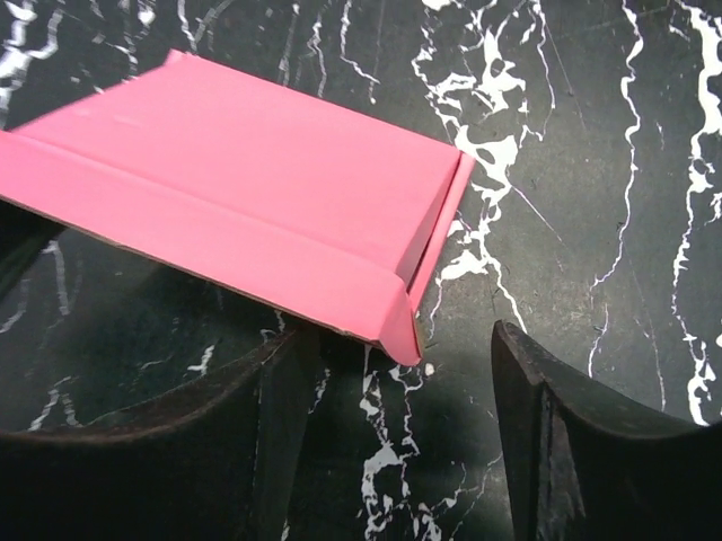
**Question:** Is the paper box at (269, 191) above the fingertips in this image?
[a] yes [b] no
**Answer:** [a]

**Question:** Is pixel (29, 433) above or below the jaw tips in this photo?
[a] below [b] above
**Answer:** [a]

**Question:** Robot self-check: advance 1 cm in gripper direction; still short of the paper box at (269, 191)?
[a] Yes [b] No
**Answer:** [a]

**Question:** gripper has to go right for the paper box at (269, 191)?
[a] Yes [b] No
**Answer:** [b]

